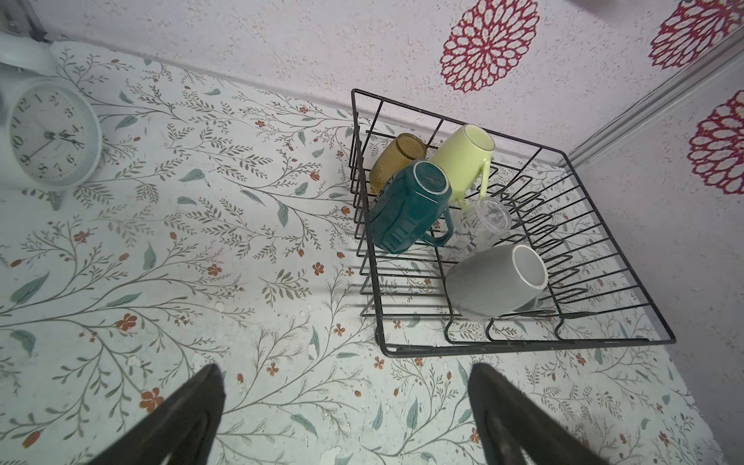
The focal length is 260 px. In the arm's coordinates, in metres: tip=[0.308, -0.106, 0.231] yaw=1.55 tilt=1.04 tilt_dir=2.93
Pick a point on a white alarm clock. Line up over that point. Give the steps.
White alarm clock: at (49, 136)
Spot straight below the gripper: (288, 391)
Offset right in the image ≈ -0.262 m
Offset up in the image ≈ 0.197 m
Image right, in the arm's axes = (cos(yaw), sin(yaw)) = (cos(1.55), sin(1.55)) = (0.021, 1.000)
Image up, in the arm's axes = (-sin(yaw), cos(yaw)) = (-1.000, 0.021)
Move = offset right × image right + offset up × image up = -0.262 × (0.021, 1.000) + 0.197 × (-1.000, 0.021) = (-0.203, -0.258) m
Target = tip + move = (0.308, -0.106) + (-0.203, -0.258) = (0.105, -0.364) m
Length of the move = √((-0.203)² + (-0.258)²) = 0.328 m
Lined up to begin with (within 0.02 m)? 0.328 ≥ 0.02, so no
